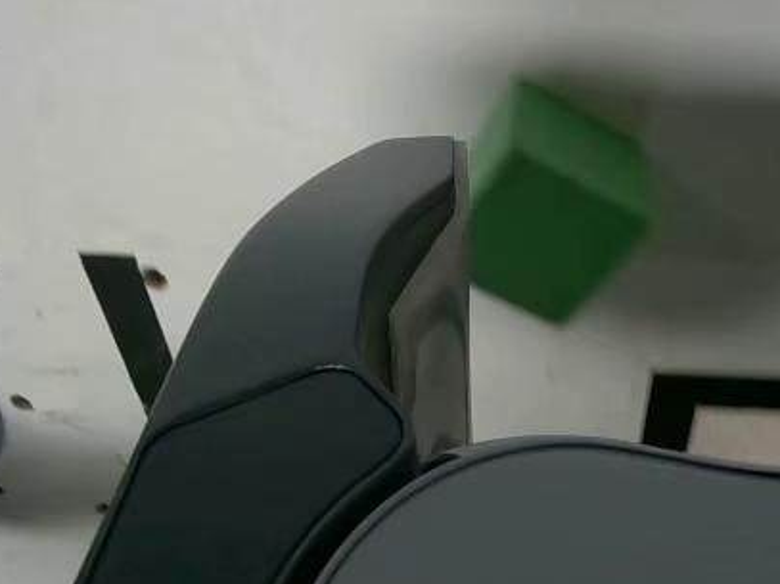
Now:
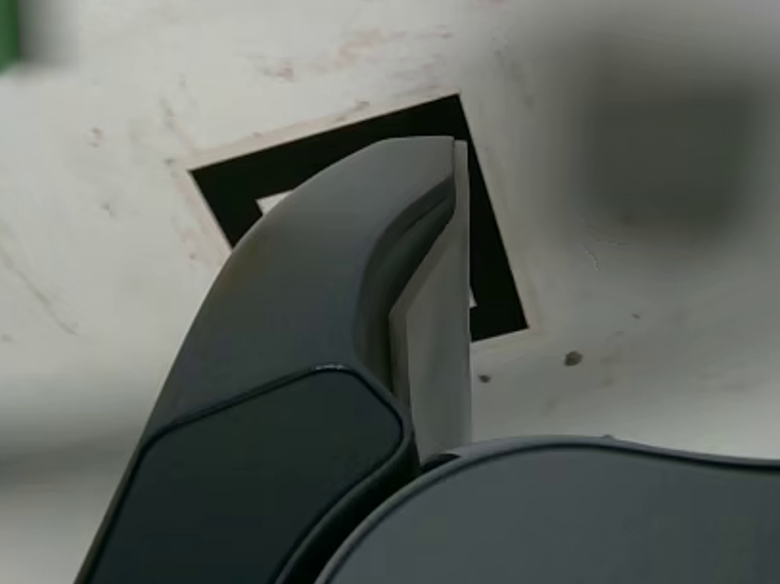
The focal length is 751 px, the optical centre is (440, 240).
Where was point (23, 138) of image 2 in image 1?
hidden
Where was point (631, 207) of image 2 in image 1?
out of view
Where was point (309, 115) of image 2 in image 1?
out of view
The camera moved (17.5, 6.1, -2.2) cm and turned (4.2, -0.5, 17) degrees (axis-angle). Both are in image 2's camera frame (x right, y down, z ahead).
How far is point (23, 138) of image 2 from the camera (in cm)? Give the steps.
Same point in image 1: hidden, so can't triangulate
Estimated depth ≈ 25.0 cm
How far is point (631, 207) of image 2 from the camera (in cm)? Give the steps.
Same point in image 1: out of view, so can't triangulate
Estimated depth ≈ 27.3 cm
